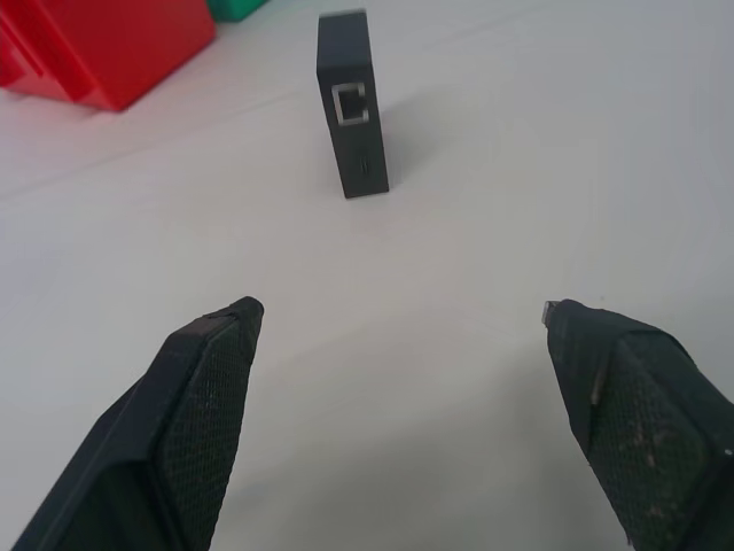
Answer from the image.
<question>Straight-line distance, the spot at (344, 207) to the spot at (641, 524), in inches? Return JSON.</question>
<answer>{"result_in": 5.8}</answer>
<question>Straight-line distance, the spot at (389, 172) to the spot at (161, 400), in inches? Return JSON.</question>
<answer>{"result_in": 6.0}</answer>
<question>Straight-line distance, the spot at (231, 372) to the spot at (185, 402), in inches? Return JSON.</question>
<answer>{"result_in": 0.7}</answer>
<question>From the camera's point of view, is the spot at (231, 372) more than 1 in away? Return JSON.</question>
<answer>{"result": true}</answer>
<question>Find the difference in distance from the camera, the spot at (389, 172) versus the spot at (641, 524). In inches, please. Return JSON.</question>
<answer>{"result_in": 5.0}</answer>
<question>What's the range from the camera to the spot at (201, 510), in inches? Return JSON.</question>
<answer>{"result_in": 2.7}</answer>
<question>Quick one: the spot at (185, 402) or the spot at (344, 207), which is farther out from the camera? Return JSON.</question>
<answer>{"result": "spot at (344, 207)"}</answer>
